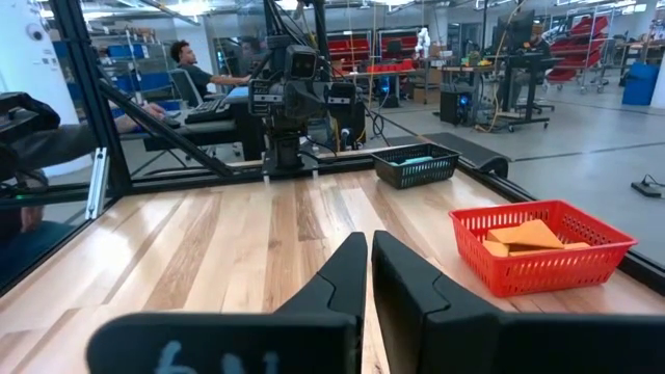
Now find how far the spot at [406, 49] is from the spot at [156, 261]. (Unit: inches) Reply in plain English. Somewhere around 167.5 inches.
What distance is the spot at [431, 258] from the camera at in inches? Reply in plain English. The spot at [431, 258] sits about 16.9 inches away.
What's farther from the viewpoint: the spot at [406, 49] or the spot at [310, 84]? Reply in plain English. That would be the spot at [406, 49].
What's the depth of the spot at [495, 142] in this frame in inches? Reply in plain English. 145.9 inches.
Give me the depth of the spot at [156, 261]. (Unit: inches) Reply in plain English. It's roughly 18.9 inches from the lens.
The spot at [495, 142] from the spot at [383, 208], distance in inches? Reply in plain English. Just about 140.6 inches.
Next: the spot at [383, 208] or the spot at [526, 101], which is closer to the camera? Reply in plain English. The spot at [383, 208] is closer to the camera.
